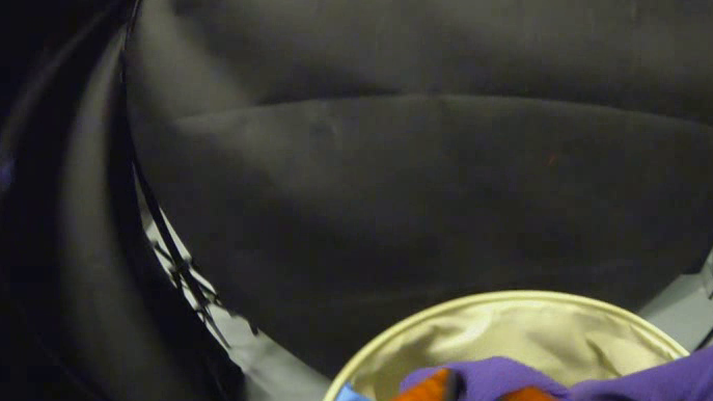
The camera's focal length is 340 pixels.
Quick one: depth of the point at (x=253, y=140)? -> around 0.428 m
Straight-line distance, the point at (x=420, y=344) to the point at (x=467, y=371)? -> around 0.172 m
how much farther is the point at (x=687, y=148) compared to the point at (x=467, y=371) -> around 0.235 m
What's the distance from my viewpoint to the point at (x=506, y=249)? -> around 0.493 m
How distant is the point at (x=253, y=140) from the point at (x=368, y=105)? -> around 0.160 m
